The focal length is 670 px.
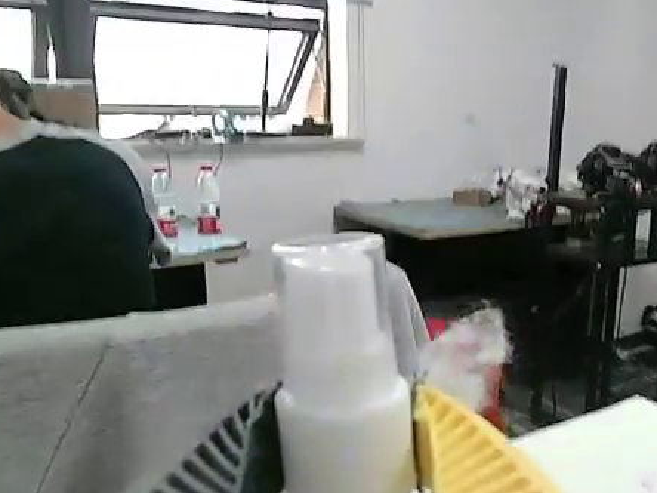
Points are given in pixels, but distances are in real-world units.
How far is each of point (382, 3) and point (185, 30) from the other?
79.8cm

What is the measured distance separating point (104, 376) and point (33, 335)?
5.4cm

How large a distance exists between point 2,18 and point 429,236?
62.06 inches

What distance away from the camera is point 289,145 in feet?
8.934

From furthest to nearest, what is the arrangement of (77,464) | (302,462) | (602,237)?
(602,237)
(77,464)
(302,462)

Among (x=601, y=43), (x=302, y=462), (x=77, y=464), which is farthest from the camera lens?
(x=601, y=43)

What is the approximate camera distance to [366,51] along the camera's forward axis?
276.6 centimetres

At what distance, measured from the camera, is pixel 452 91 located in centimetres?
292.8

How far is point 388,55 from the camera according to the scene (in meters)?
2.806

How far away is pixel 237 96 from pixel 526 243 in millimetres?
1289

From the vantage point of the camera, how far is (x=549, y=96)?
3.085 metres

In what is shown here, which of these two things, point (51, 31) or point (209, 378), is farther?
point (51, 31)

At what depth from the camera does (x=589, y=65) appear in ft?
10.105

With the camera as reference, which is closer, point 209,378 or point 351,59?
point 209,378

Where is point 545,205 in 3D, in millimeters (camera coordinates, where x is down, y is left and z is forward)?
(-149, -779, 2367)

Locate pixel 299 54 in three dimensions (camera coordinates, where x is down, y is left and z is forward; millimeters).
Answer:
(-787, 117, 2760)

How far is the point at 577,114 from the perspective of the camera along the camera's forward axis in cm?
311.5

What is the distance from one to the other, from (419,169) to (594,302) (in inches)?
39.98

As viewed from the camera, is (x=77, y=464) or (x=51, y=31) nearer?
(x=77, y=464)

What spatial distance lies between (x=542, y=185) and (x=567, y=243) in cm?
25.5

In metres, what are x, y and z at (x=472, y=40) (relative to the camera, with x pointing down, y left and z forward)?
(-0.900, -0.632, 2.913)

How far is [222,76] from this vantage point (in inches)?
105.46

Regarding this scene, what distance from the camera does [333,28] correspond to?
270.3cm
